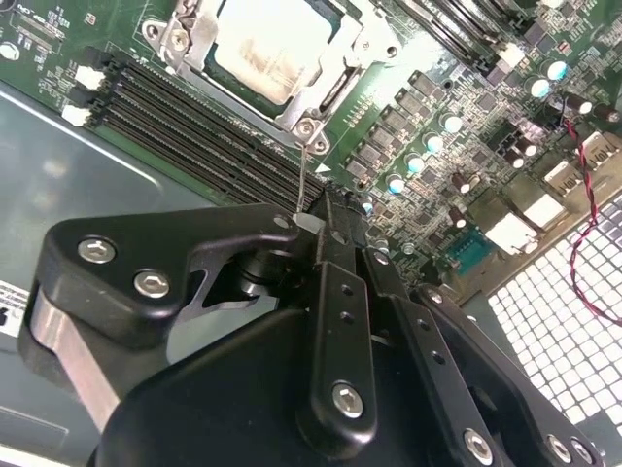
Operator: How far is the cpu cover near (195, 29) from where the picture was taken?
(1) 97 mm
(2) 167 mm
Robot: 2
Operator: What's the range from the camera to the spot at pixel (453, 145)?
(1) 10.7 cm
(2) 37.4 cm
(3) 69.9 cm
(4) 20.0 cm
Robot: 4
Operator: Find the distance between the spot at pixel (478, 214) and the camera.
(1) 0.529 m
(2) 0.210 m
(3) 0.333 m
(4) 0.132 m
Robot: 2
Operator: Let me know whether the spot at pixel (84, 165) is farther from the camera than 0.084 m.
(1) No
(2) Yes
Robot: 2
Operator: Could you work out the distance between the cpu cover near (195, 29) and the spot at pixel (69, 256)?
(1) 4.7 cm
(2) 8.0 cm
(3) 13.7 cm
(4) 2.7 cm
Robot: 3
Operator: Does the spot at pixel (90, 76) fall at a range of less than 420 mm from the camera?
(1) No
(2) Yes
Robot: 2
